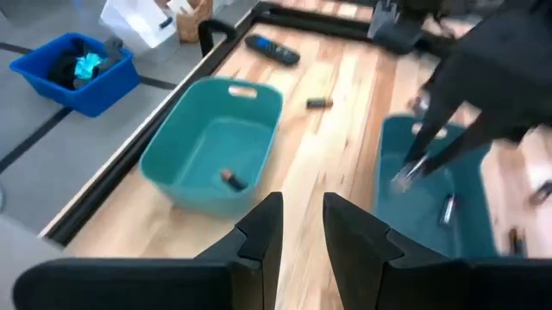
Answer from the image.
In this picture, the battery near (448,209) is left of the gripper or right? Right.
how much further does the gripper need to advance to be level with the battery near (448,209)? 24.1 cm.
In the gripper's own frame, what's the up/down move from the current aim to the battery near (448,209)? Down: 14.3 cm.
